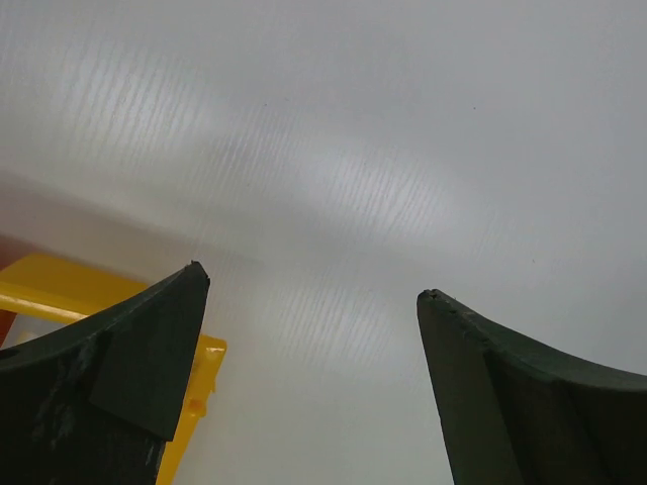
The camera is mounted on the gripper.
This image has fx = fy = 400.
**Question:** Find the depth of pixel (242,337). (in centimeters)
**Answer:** Around 27.7cm.

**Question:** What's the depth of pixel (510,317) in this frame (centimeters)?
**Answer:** Around 34.7cm.

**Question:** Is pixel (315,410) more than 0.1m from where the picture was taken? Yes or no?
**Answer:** Yes.

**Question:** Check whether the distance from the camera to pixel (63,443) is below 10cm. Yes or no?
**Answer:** Yes.

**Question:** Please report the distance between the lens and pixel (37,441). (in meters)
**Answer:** Around 0.064m.

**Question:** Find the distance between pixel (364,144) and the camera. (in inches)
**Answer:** Around 10.7in.

